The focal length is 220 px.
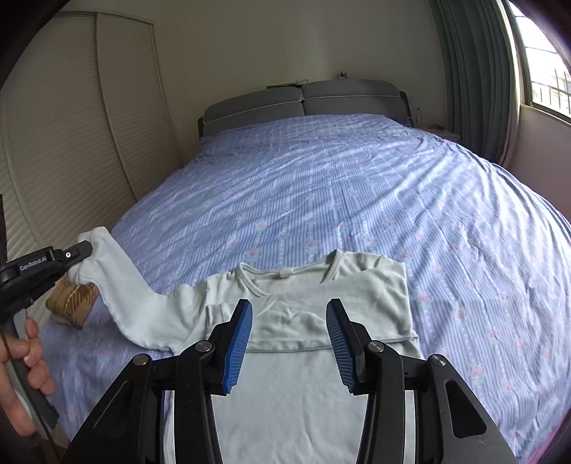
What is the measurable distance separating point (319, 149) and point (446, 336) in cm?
84.0

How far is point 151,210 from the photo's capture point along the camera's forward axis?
0.683m

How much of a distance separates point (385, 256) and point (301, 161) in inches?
21.56

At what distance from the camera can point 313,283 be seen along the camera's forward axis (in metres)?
0.322

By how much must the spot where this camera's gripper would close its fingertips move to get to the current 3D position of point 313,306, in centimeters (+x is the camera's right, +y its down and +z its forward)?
(3.2, 4.6, 16.0)

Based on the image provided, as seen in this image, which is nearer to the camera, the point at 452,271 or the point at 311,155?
the point at 452,271

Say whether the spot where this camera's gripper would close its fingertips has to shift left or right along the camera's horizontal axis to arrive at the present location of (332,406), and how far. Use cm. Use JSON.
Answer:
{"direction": "right", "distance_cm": 4.5}

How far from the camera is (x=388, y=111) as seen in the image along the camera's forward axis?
1.450 metres

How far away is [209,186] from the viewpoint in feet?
2.370

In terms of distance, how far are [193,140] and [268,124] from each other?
41.67 inches

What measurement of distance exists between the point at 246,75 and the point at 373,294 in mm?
2211

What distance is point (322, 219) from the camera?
0.437 m

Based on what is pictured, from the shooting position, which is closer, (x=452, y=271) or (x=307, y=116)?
(x=452, y=271)

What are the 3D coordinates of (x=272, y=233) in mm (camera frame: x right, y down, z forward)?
(-34, -24, 436)

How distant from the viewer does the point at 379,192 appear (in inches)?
19.34

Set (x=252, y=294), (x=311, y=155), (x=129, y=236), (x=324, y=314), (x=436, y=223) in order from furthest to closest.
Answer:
(x=311, y=155), (x=129, y=236), (x=436, y=223), (x=252, y=294), (x=324, y=314)

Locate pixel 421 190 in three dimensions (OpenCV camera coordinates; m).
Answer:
(0.335, -0.140, 0.474)

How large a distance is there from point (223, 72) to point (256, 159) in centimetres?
151.2

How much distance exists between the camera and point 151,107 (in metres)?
1.495

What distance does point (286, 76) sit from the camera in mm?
1617

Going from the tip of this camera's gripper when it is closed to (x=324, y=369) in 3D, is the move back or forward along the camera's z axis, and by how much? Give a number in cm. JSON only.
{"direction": "forward", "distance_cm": 9.4}

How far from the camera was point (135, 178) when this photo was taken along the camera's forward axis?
4.653 feet

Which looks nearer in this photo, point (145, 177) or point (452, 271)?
point (452, 271)

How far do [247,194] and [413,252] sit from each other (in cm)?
44.1

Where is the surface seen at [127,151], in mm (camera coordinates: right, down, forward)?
(-1297, -752, 1292)

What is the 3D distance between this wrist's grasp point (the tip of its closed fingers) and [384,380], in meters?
0.079

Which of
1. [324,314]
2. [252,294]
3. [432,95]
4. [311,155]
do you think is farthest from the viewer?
[432,95]
